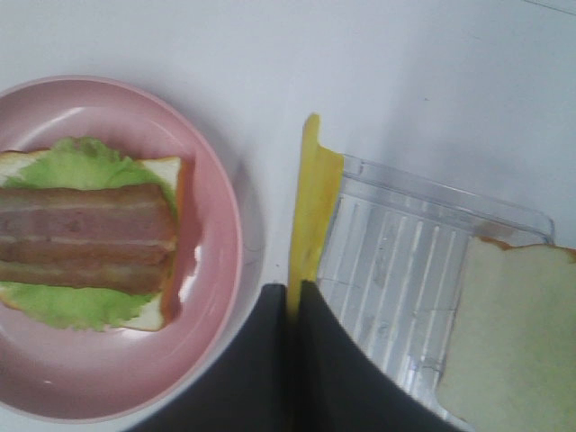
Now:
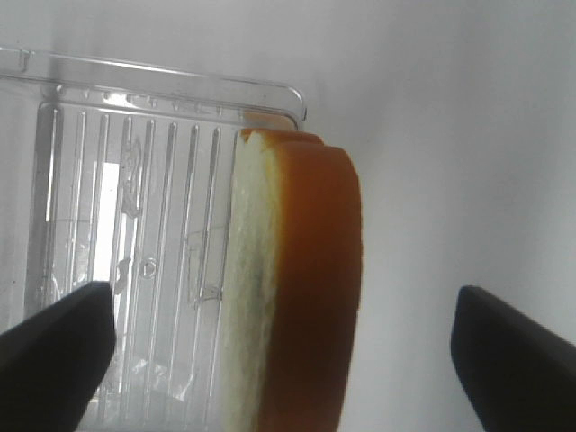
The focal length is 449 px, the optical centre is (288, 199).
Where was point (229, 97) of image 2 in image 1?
[492, 214]
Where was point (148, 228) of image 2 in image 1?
[388, 298]
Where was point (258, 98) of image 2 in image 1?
[514, 218]
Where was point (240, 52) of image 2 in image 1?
[480, 179]
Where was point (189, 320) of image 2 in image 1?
[407, 382]
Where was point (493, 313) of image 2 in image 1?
on the gripper
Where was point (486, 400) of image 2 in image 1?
on the gripper
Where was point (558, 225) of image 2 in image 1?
out of view
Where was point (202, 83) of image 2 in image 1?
[474, 201]
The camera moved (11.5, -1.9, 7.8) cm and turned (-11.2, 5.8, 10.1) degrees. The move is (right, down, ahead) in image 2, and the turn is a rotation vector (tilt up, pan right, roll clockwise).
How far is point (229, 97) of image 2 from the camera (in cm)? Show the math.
In image 1: (492, 214)
Lens distortion: small
Corrected for the turn = (492, 214) rotated by (11.2, -5.8, -10.1) degrees = (435, 95)
Shift in x = 435 - 229 = 206 px
Pixels from centre = 435 - 288 = 147 px
Depth = (focal length × move right - pixels from centre × move ahead) / shift = (449 × 11.5 - 147 × 7.8) / 206 = (5163.5 - 1146.6) / 206 = 4016.9 / 206 = 19.5 cm
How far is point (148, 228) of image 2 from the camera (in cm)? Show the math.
In image 1: (388, 298)
Lens distortion: small
Corrected for the turn = (388, 298) rotated by (11.2, -5.8, -10.1) degrees = (347, 194)
Shift in x = 347 - 148 = 199 px
Pixels from centre = 347 - 288 = 59 px
Depth = (focal length × move right - pixels from centre × move ahead) / shift = (449 × 11.5 - 59 × 7.8) / 199 = (5163.5 - 460.2) / 199 = 4703.3 / 199 = 23.6 cm
